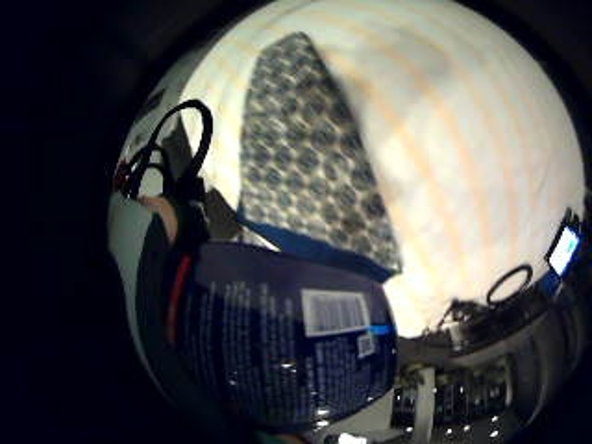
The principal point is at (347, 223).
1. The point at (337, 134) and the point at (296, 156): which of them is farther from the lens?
the point at (296, 156)
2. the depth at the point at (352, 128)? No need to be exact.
151 millimetres
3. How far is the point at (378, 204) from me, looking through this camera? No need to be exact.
193 millimetres
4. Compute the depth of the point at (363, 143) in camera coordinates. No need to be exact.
165 millimetres
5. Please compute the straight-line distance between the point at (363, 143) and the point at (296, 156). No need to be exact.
91 millimetres
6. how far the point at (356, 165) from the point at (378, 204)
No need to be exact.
57 millimetres
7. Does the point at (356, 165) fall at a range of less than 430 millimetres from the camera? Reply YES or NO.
YES
